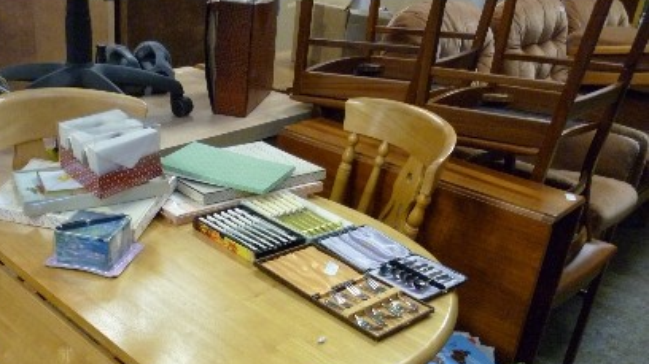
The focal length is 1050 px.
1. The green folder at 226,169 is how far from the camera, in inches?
82.9 in
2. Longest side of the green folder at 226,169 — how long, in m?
0.253 m
